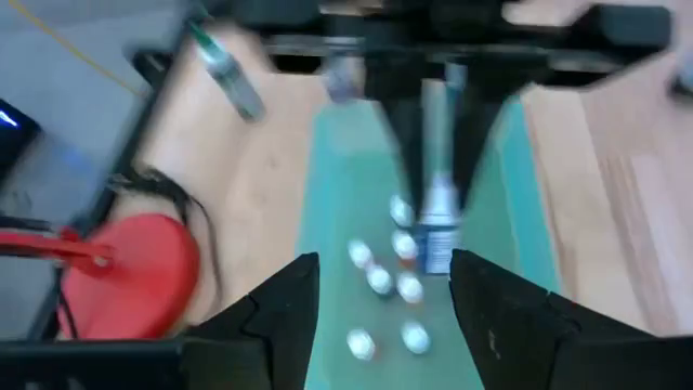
Depth of the spot at <143, 145> from the viewer? No need to be exact.
48 cm

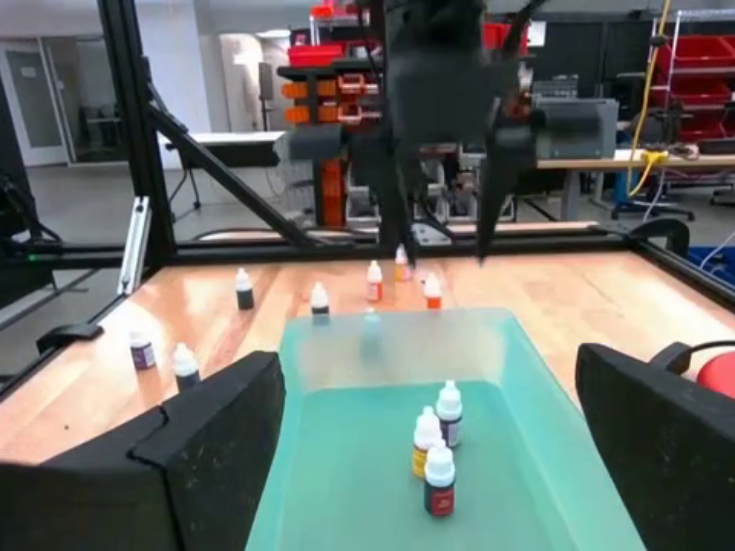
Depth of the spot at <236, 444> from the viewer? No need to be exact.
8 cm

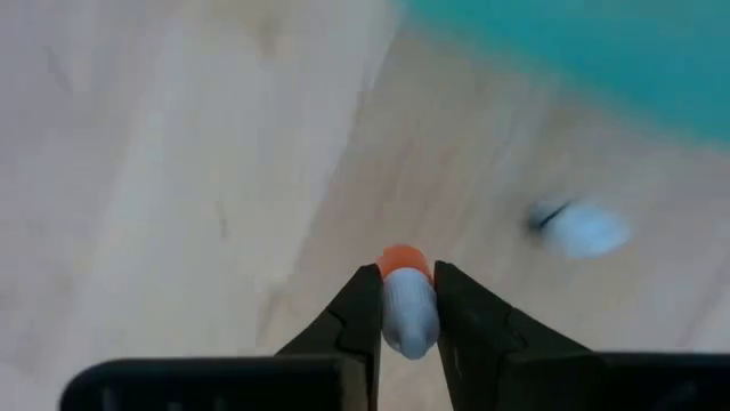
Depth of the spot at <51, 119> from the viewer? No need to be exact.
18 cm

